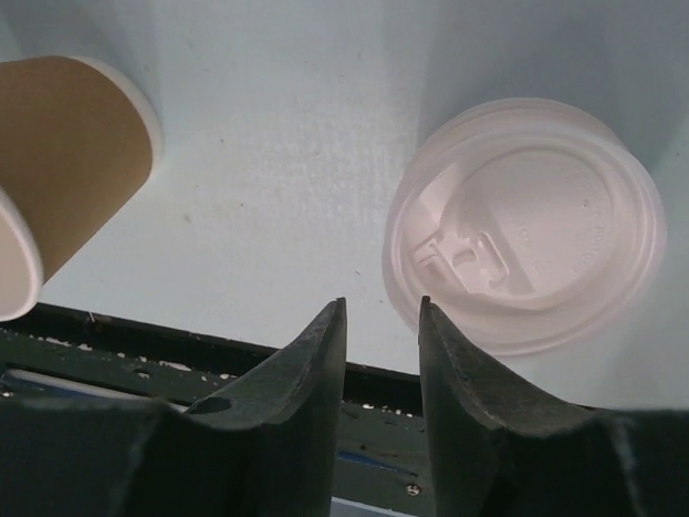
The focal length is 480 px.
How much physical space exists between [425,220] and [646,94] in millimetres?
89

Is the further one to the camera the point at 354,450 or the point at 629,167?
the point at 354,450

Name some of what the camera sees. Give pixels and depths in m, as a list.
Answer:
- lids (528, 239): 0.168 m
- cup (24, 178): 0.160 m

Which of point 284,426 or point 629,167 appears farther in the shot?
point 629,167

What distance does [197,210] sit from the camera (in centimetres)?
25.3

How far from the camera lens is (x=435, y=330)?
113 millimetres

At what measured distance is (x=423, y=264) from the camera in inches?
7.03

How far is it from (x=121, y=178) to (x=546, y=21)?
0.176 meters

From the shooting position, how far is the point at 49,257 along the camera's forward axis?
0.561 feet

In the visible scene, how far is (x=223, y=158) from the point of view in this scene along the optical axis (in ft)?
0.751

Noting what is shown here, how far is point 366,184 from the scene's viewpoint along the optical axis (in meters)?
0.213

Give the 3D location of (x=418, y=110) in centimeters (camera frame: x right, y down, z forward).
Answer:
(3.0, -5.9, 18.7)

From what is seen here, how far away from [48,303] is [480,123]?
1.082 feet

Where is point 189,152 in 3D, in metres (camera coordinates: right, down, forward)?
(-0.073, -0.051, 0.233)

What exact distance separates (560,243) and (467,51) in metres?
0.077

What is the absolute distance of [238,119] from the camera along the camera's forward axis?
8.44 inches

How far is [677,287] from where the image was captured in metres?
0.194

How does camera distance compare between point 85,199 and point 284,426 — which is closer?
point 284,426
